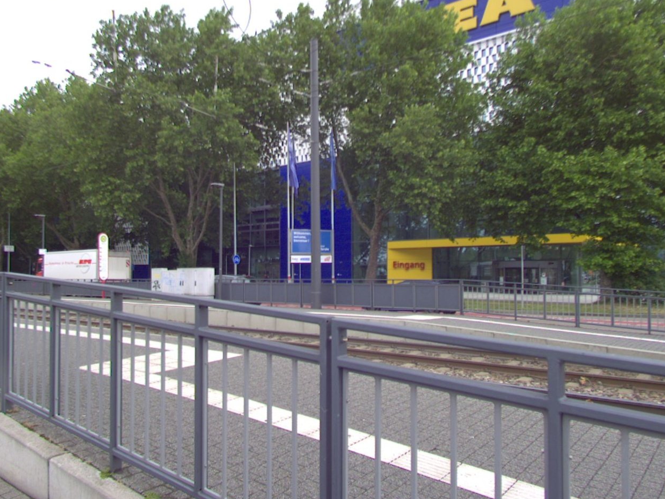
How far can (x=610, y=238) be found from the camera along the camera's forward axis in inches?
1168

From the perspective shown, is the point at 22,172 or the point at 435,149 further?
the point at 22,172

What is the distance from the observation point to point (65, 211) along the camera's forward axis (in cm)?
5172

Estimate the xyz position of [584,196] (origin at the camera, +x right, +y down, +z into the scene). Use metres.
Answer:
(11.86, -2.39, 26.55)

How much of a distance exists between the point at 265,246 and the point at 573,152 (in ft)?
149

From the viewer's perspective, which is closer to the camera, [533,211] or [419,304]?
[419,304]

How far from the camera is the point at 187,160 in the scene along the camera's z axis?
105ft

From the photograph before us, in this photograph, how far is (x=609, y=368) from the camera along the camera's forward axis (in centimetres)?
904

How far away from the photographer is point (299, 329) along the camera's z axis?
46.3ft

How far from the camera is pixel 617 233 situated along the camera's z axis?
92.8 ft

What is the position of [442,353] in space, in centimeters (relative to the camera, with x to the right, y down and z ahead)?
(214, 201, 1075)

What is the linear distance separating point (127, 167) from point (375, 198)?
58.9 ft

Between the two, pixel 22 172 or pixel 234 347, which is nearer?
pixel 234 347

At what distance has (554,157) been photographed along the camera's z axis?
91.0 feet

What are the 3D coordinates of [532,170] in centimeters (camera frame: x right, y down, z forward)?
(1115, -426, 3125)

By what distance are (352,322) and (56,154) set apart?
32846 millimetres

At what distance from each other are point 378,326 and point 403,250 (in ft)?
150

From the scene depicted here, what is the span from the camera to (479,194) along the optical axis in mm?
35100

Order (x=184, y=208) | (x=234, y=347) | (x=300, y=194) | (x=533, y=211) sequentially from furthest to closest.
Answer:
(x=184, y=208) → (x=300, y=194) → (x=533, y=211) → (x=234, y=347)

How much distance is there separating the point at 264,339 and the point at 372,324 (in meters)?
2.78

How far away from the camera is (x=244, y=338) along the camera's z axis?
13492 millimetres

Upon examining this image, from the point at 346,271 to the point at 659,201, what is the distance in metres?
38.6

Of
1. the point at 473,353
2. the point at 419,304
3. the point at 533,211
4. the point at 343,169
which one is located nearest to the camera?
the point at 473,353
